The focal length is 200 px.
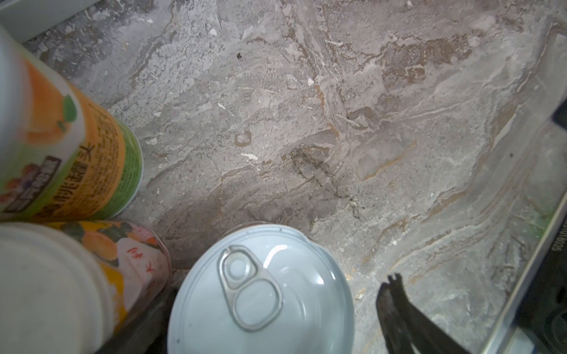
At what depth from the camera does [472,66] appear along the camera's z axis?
0.676 feet

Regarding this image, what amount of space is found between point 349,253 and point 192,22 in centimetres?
21.0

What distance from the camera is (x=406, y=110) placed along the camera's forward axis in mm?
183

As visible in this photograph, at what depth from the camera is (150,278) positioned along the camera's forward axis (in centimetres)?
10.3

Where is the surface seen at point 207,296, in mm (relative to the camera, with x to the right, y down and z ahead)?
(-27, 40, 76)

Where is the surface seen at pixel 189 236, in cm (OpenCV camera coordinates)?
(-6.0, 3.5, 13.7)

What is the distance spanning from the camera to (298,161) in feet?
0.518

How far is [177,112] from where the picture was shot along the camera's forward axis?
146mm

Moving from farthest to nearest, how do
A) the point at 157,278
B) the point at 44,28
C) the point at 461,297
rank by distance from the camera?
the point at 461,297
the point at 44,28
the point at 157,278

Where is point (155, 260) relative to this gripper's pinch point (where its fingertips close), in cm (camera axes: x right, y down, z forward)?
(-6.9, -0.9, 1.9)

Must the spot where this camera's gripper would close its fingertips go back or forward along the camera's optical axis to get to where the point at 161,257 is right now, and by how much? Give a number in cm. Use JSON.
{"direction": "forward", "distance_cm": 2.7}

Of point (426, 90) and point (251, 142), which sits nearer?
point (251, 142)

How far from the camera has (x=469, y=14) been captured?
0.215 m

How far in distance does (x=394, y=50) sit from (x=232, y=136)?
0.568ft

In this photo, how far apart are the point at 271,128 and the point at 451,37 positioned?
21.6 cm

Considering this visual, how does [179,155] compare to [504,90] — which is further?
[504,90]

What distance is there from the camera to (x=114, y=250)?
0.088 m

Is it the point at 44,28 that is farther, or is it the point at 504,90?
the point at 504,90

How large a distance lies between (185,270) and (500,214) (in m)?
0.279

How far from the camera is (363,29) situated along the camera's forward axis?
0.613ft

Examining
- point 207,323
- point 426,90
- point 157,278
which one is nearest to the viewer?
point 207,323

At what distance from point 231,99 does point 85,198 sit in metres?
0.105

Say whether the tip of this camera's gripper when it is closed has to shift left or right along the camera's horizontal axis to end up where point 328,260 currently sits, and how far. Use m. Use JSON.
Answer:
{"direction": "right", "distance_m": 0.023}

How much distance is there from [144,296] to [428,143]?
23.7cm

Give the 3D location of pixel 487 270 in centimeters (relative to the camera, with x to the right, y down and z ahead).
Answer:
(18.6, 7.3, 17.6)

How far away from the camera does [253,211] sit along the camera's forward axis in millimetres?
147

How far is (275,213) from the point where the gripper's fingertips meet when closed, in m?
0.062
